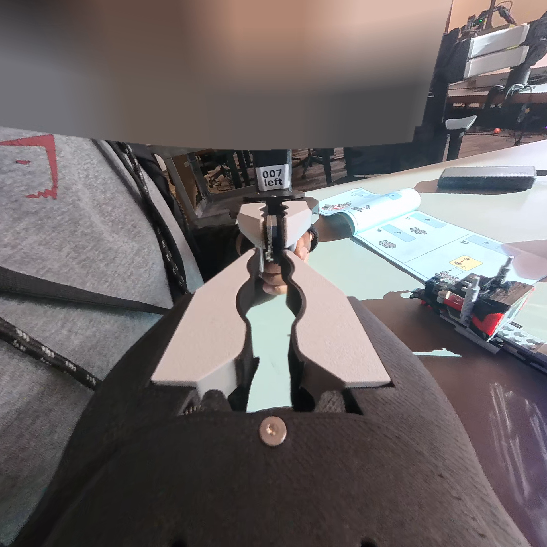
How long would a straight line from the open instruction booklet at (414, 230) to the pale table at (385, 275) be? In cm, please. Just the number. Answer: 11.7
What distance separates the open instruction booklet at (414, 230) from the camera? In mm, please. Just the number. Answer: 359
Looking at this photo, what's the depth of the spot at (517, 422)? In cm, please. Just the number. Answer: 16.0
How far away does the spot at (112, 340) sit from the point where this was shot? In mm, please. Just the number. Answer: 146
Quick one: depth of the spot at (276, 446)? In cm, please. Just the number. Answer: 4.9
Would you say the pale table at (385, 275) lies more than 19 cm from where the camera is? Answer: yes
